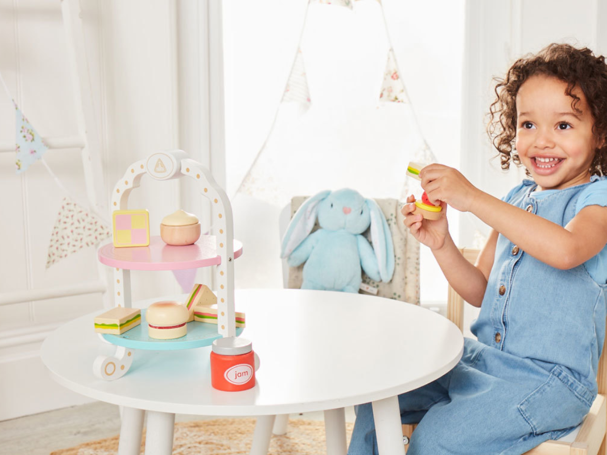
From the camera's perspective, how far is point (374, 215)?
5.95ft

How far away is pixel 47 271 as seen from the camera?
198cm

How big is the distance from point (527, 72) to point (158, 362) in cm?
85

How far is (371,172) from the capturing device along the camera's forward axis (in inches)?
87.1

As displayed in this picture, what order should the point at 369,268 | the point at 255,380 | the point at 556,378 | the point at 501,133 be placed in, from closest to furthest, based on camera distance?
the point at 255,380 → the point at 556,378 → the point at 501,133 → the point at 369,268

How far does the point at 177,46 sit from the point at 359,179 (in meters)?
0.74

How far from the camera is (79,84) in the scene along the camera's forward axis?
1824 mm

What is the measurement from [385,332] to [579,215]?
1.25 feet

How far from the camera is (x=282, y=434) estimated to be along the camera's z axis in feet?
5.79

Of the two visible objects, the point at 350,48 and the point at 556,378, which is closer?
the point at 556,378

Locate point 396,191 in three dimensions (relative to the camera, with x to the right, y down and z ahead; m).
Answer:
(0.32, -0.13, 2.23)

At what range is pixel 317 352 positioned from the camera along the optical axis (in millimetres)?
991

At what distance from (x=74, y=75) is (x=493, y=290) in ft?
4.22

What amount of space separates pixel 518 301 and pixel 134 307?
69 centimetres

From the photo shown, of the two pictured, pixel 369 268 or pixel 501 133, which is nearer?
pixel 501 133

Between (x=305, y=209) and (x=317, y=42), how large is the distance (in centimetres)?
62

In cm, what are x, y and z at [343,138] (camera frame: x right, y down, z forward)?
(14, -30, 219)

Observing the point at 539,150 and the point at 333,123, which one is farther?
the point at 333,123

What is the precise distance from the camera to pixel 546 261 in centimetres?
105

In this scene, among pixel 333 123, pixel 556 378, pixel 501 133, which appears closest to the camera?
pixel 556 378

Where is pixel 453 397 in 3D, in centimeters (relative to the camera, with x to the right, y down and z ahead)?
(25, 29, 108)

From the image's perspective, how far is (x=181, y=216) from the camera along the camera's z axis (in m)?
0.95

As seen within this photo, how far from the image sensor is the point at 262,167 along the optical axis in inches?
85.1
